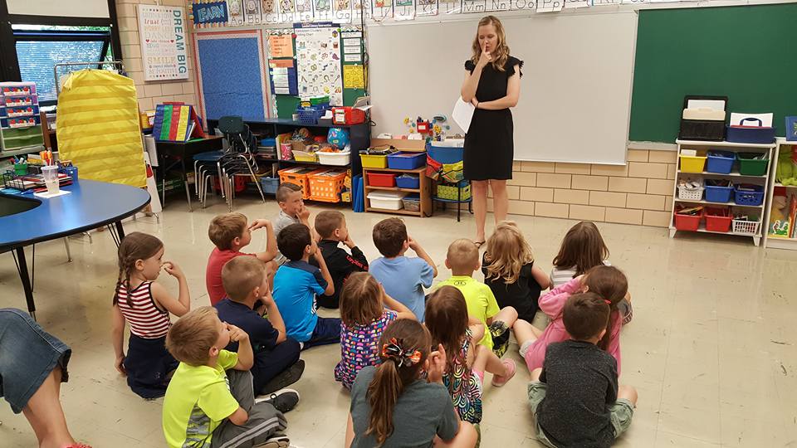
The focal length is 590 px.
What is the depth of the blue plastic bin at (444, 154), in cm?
572.3
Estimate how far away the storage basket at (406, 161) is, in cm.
582.8
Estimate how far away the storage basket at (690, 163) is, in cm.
482.4
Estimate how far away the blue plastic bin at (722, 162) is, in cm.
474.6
